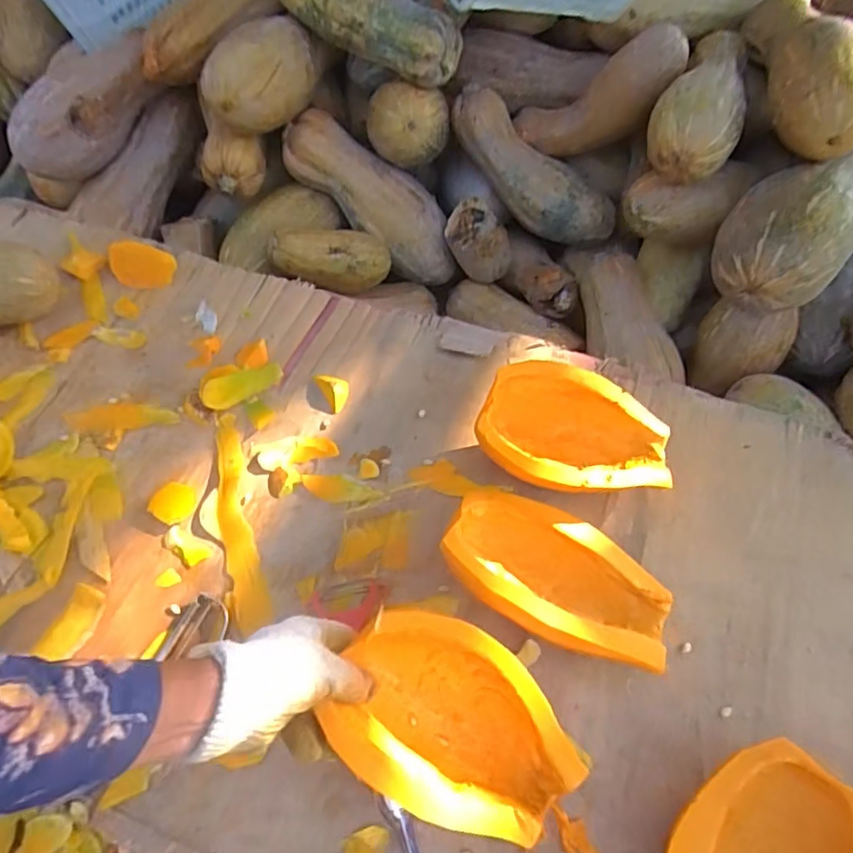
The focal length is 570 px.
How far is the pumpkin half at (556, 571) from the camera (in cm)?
51.5
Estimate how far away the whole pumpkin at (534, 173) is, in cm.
95.6
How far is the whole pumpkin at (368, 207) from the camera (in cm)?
97.8
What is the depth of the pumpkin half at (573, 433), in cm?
58.1
